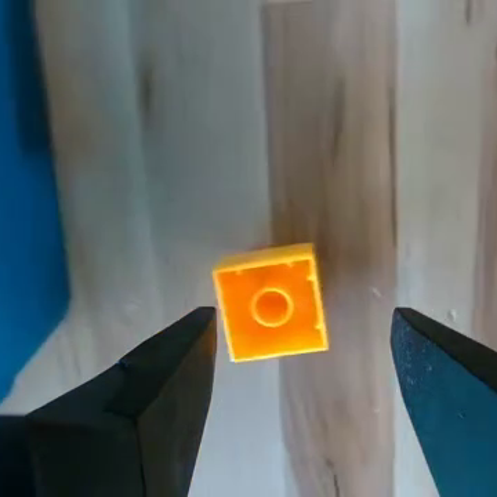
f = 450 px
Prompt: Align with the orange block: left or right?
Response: left

